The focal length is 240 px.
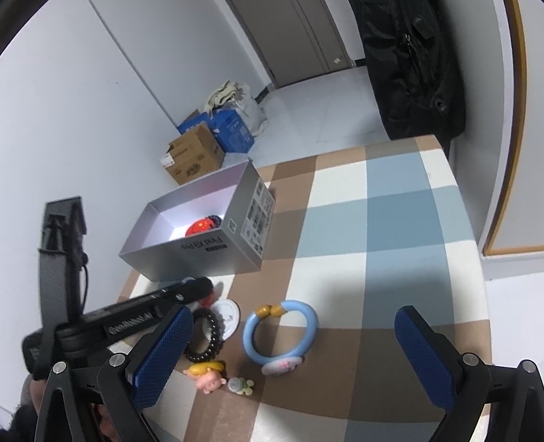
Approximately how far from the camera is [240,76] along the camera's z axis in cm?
193.3

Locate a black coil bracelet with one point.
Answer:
(206, 337)

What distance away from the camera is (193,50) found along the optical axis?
4.673 feet

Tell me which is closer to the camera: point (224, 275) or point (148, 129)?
point (224, 275)

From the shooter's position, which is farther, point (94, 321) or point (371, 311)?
point (371, 311)

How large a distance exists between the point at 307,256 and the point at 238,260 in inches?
2.39

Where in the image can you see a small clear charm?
[239,385]

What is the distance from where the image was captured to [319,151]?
1.115 m

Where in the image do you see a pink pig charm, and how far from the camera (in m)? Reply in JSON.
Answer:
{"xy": [209, 380], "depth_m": 0.148}

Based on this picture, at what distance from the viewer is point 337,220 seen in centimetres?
21.7

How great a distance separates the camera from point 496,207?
26.0 centimetres

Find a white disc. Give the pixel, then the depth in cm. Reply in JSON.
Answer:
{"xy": [227, 314], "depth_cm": 20.1}

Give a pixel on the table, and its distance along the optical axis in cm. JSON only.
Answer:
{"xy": [387, 215], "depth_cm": 19.1}

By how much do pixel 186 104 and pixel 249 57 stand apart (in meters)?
1.195

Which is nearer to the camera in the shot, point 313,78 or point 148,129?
point 148,129

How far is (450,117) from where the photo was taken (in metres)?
0.296

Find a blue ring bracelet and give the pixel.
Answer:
[281,333]

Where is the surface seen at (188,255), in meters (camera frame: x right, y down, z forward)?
(-0.080, 0.031, 0.221)

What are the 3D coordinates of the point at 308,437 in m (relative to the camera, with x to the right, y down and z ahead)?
(0.019, 0.133, 0.104)

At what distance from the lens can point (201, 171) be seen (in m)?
1.176

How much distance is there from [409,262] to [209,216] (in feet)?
0.803

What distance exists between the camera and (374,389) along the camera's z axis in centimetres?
10.9

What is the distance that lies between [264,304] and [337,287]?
2.32 inches
